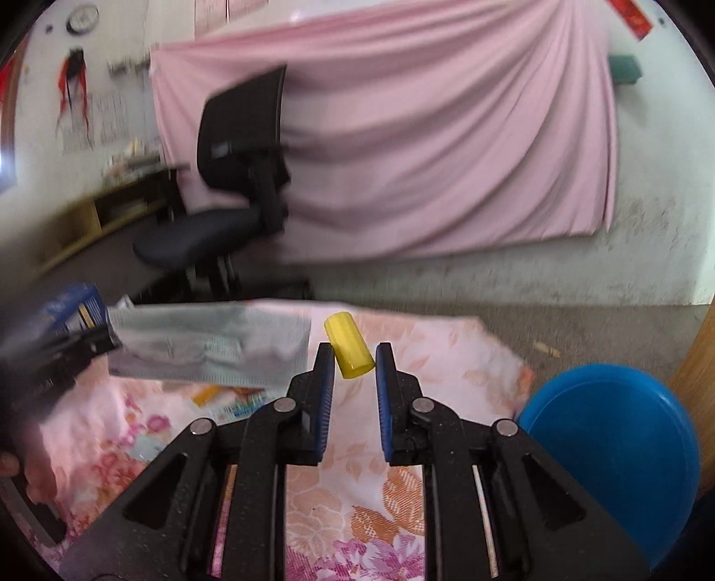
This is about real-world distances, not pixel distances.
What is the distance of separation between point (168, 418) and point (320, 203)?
0.880 metres

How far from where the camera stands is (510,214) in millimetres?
809

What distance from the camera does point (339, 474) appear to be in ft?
0.456

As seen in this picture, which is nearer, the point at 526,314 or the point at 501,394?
the point at 501,394

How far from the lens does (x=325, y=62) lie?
2.257 ft

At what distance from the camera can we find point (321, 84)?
749 millimetres

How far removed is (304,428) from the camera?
0.071 m

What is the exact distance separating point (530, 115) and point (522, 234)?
427 millimetres

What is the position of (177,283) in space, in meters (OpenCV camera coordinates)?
(-0.993, -0.010, 1.319)

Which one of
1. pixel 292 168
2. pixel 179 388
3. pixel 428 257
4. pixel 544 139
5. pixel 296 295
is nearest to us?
pixel 179 388

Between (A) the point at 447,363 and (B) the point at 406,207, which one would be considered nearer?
(A) the point at 447,363

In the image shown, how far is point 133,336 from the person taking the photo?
13.3 cm

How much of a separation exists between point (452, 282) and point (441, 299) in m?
0.091

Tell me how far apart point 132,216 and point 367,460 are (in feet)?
3.615

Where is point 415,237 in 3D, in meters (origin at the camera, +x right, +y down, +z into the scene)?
(0.217, -0.165, 0.930)

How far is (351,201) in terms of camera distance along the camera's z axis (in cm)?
92.7

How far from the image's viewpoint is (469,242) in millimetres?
905
